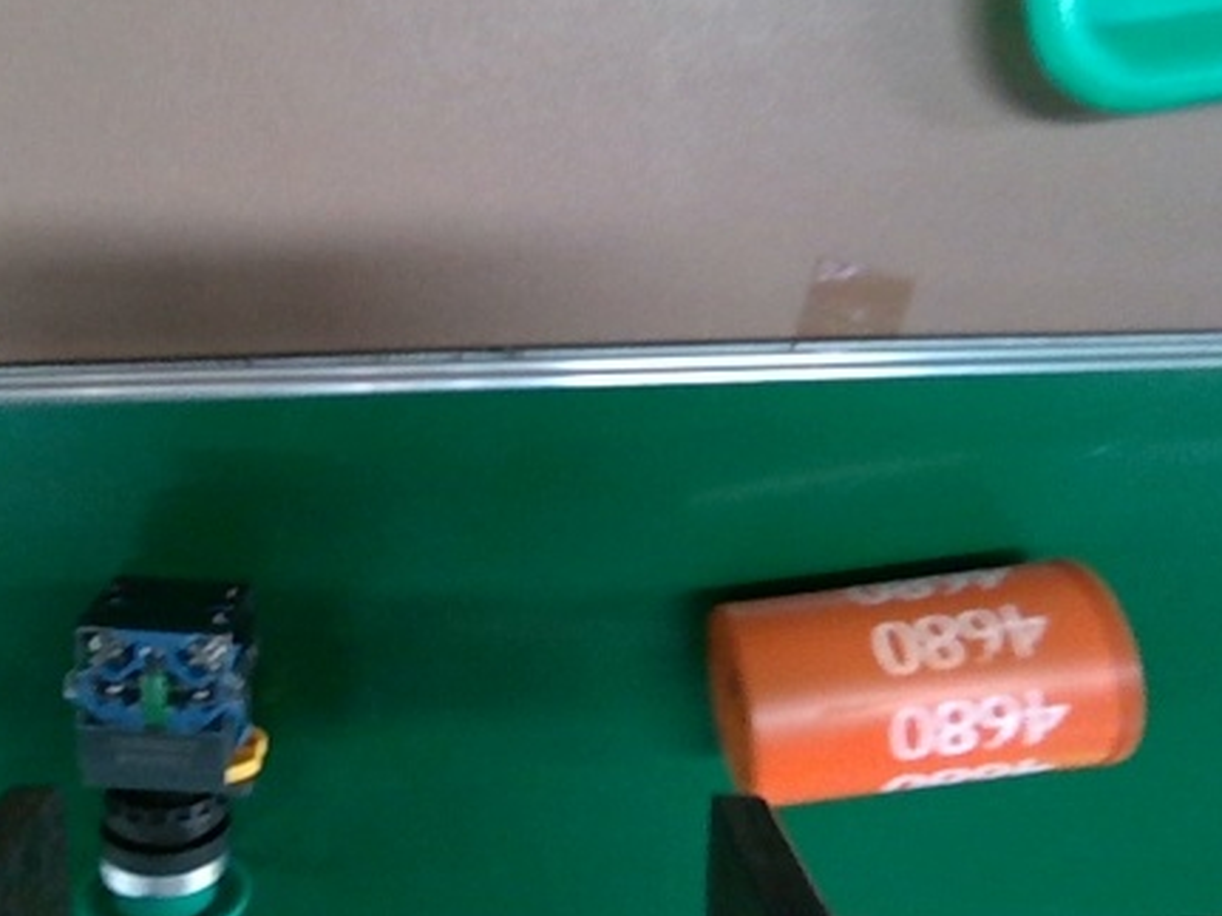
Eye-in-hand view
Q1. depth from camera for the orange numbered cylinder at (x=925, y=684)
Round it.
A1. 24 cm

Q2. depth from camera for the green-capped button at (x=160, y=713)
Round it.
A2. 23 cm

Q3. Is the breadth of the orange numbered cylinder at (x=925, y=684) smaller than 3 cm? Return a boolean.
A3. False

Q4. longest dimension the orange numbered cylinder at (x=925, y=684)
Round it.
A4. 9 cm

